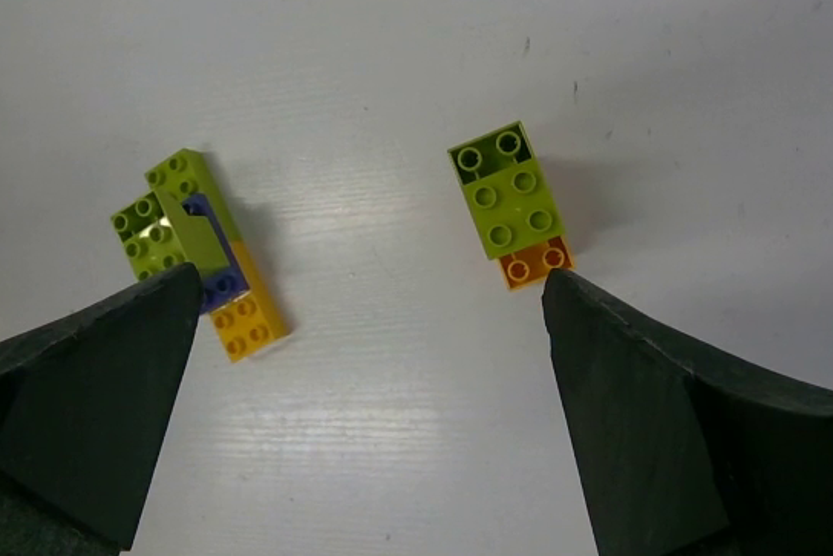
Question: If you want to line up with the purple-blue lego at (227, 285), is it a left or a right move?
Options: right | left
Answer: left

